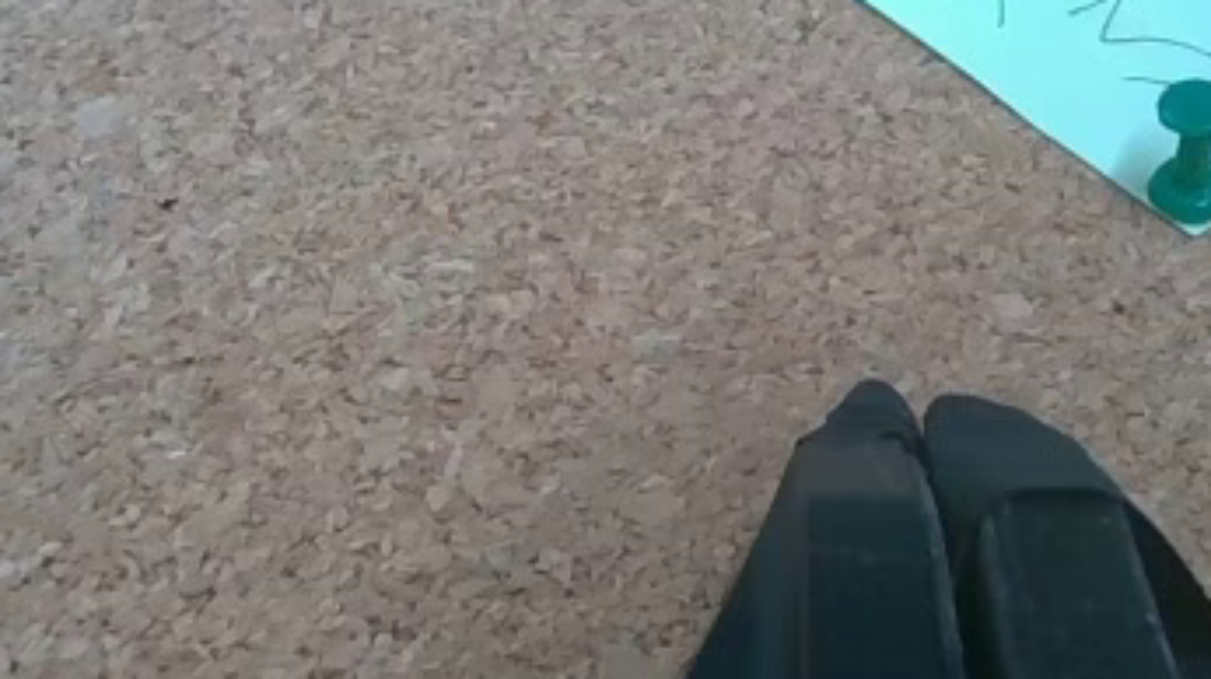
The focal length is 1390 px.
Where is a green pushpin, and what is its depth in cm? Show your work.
Pixel: (1195, 194)
Edge pixels: (1188, 225), (1194, 78)
Size in the image = sqrt((1194 - 1188)^2 + (225 - 78)^2) = 147 px
True size ≈ 1.4 cm
Distance = focal length * true size / size in the image = 1390 * 1.4 / 147 = 13.2 cm
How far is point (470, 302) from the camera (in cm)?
11.8
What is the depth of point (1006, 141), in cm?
14.0
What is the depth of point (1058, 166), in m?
0.138
